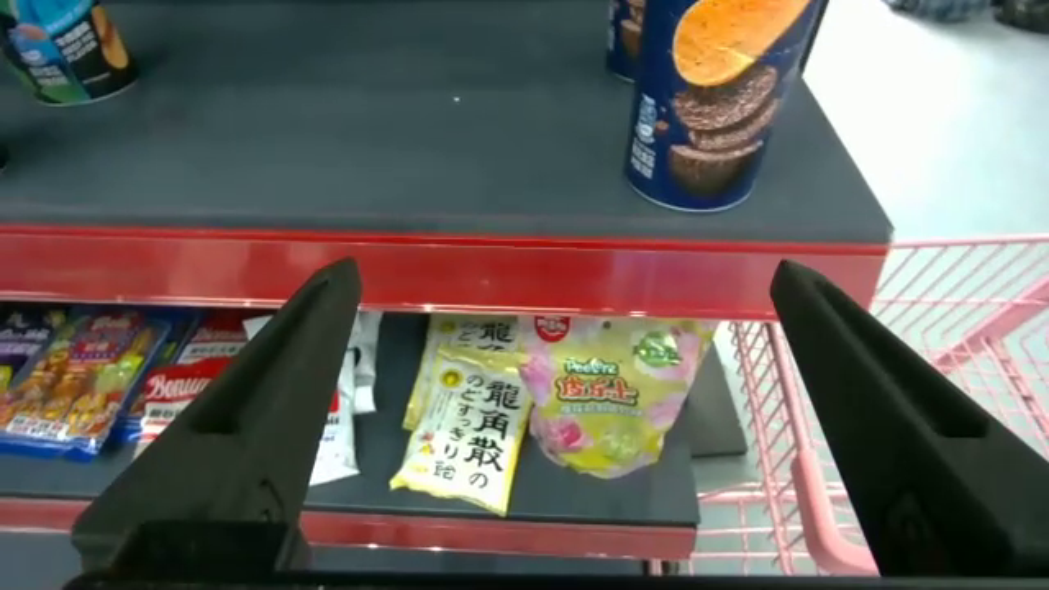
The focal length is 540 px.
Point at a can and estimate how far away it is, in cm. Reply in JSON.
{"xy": [723, 46], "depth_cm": 20.3}
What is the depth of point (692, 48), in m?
0.205
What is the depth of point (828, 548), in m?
0.348
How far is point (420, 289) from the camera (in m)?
0.267
